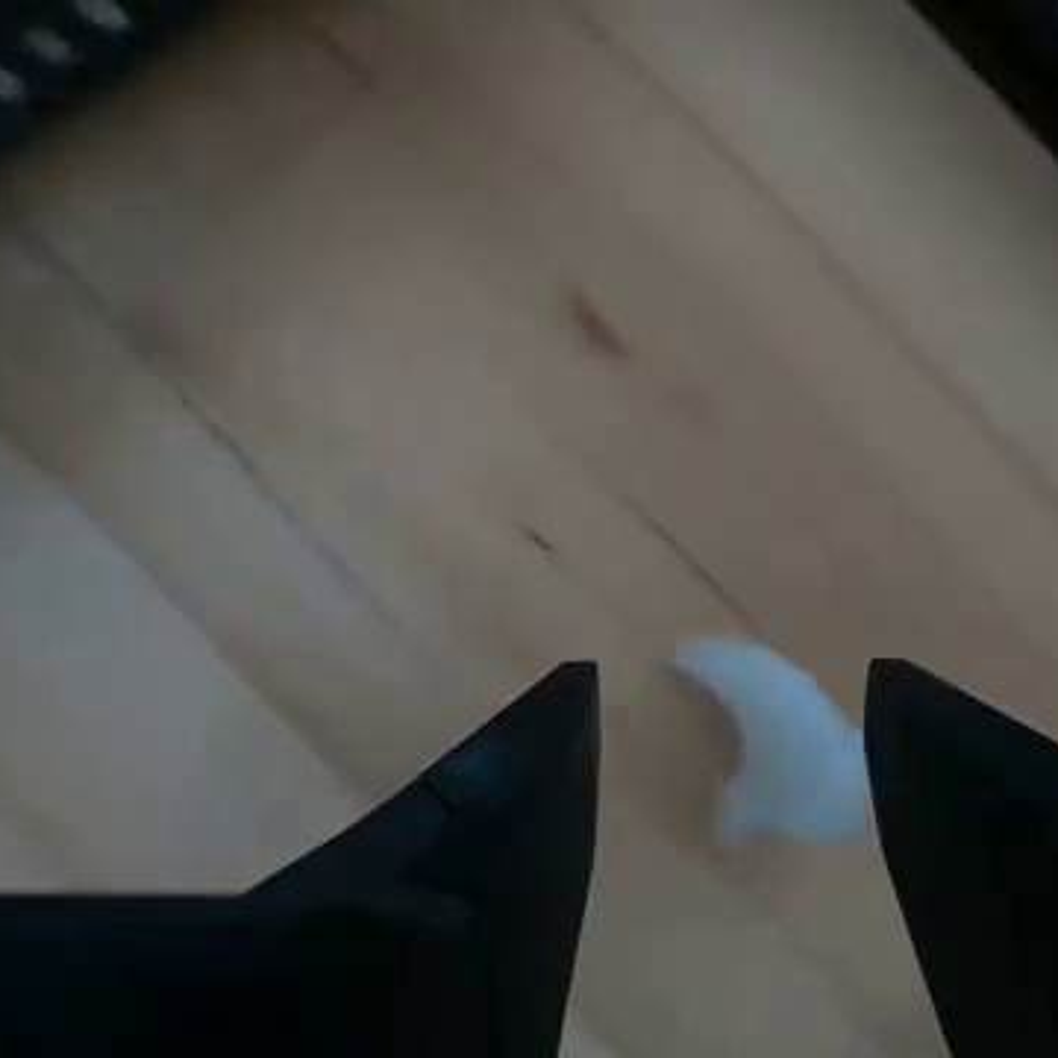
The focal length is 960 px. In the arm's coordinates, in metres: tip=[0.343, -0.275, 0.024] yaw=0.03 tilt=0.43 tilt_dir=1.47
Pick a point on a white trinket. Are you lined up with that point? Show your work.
White trinket: at (774, 747)
Going straight down, the gripper lands at: (706, 677)
Gap right in the image ≈ 0.010 m
Gap up in the image ≈ -0.010 m
Image right, in the arm's axes = (cos(yaw), sin(yaw)) = (cos(0.03), sin(0.03)) = (1.000, 0.030)
Image up, in the arm's axes = (-sin(yaw), cos(yaw)) = (-0.030, 1.000)
Move = gap right * image right + gap up * image up = 0.010 * (1.000, 0.030) + (-0.010) * (-0.030, 1.000) = (0.010, -0.010) m
New position = tip + move = (0.343, -0.275) + (0.010, -0.010) = (0.353, -0.285) m
Length of the move = sqrt(0.010^2 + (-0.010)^2) = 0.014 m
Lined up (within 0.02 m)? 0.014 < 0.02, so yes
